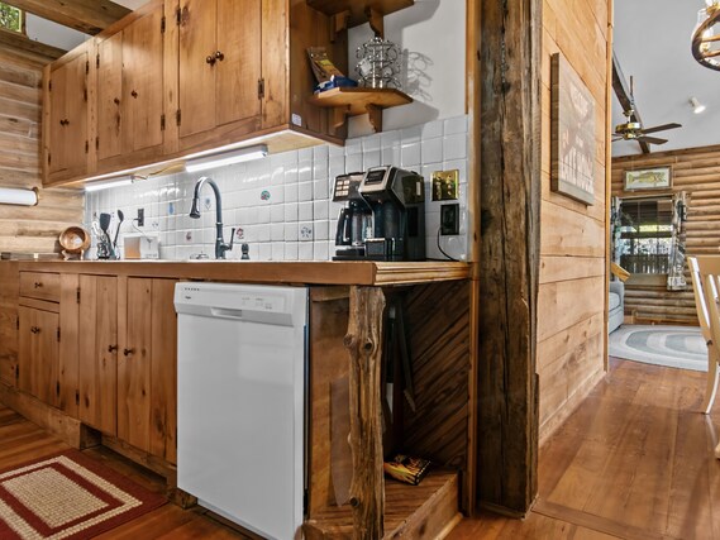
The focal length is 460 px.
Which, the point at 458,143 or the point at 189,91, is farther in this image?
the point at 189,91

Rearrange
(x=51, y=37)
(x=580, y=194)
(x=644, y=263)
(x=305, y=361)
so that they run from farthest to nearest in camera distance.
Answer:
1. (x=644, y=263)
2. (x=51, y=37)
3. (x=580, y=194)
4. (x=305, y=361)

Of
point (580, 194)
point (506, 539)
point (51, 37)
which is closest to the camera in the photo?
point (506, 539)

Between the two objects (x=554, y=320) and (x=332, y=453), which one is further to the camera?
(x=554, y=320)

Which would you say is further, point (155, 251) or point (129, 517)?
point (155, 251)

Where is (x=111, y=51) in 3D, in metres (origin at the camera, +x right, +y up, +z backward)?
(-1.55, 1.36, -2.80)

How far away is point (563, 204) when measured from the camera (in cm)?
264

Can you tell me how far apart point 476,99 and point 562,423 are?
6.28 feet

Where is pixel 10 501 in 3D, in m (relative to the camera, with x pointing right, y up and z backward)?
(-1.37, -0.91, -1.75)

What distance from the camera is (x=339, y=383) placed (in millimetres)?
1481

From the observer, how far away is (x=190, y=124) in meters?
2.34

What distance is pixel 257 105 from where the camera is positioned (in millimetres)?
2042

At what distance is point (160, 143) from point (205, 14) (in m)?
0.71

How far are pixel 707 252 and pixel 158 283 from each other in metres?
8.64

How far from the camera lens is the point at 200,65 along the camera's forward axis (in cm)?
228

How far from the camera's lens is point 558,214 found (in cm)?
255

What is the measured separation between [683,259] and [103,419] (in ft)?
28.3

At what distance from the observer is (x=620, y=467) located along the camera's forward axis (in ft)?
7.06

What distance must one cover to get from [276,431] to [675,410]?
2766 mm

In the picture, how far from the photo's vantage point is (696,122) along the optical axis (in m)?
7.07

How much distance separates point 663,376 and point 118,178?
444cm

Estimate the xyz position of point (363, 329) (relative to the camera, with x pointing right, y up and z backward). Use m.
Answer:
(0.01, -0.16, -1.25)

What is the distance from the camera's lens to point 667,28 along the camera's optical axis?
5.31 meters
